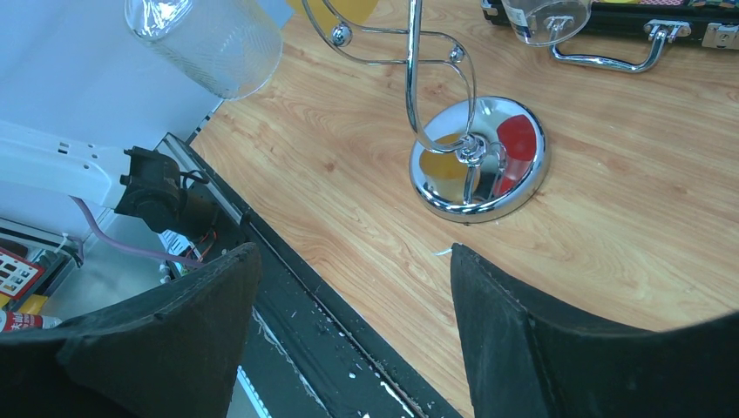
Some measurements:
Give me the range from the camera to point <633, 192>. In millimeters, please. Roughly 324 mm
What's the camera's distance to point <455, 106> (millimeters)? Roughly 417 mm
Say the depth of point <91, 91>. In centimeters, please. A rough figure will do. Roughly 67 cm
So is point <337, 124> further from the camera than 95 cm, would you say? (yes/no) No
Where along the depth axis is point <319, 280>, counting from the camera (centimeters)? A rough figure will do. Roughly 45 cm
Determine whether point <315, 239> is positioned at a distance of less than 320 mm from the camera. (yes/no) No
